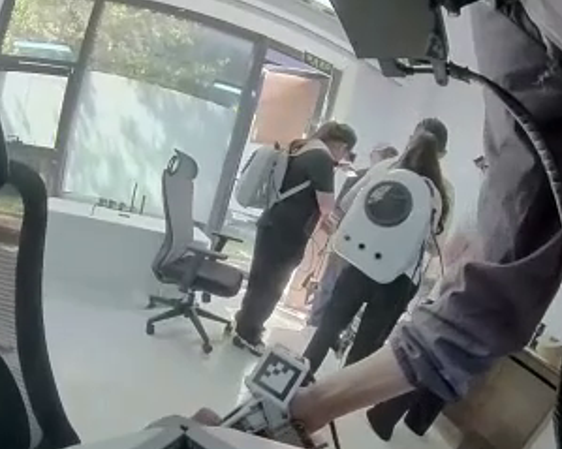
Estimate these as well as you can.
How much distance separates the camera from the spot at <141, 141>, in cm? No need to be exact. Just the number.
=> 257
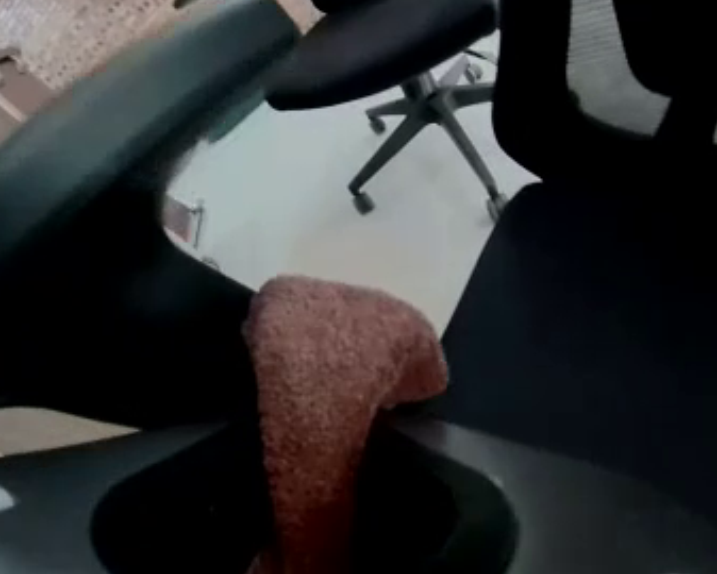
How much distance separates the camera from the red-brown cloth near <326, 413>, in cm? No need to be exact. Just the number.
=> 8
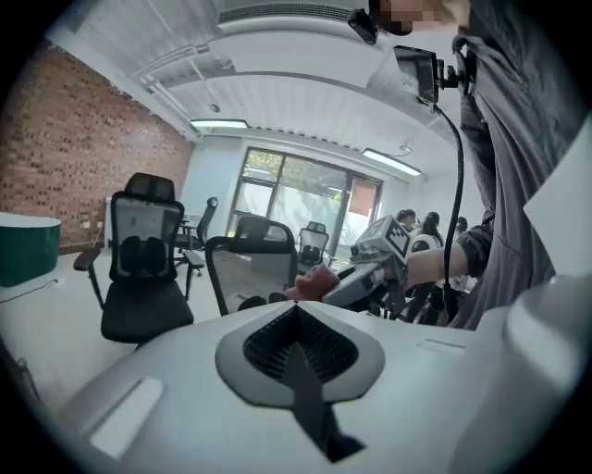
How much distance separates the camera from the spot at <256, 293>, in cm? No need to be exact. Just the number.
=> 60
